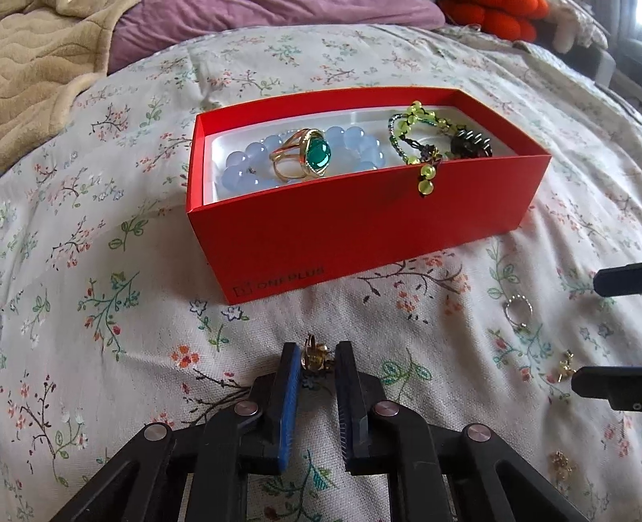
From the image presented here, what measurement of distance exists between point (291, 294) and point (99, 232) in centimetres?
14.0

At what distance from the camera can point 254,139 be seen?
0.15 m

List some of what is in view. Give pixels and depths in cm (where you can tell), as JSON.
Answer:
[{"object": "red box", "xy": [361, 225], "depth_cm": 11.6}, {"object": "gold ring", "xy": [314, 356]}]

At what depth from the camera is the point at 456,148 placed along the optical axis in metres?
0.14

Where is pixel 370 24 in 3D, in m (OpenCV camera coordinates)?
(0.095, -0.471, 0.411)

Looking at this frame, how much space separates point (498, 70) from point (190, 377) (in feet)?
1.86

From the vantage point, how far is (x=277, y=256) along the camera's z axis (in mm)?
117

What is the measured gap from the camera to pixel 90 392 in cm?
9.8

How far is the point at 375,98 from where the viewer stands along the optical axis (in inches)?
6.41

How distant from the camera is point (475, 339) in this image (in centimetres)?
12.0

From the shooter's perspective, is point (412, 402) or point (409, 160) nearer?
point (412, 402)

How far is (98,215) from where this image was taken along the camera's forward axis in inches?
6.49

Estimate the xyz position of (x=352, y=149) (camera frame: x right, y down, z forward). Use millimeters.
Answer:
(15, -59, 135)

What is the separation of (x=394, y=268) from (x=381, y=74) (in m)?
0.29

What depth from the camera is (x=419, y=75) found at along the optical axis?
0.31 m

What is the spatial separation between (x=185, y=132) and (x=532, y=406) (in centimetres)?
30.7

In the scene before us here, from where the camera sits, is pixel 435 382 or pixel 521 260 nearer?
pixel 435 382
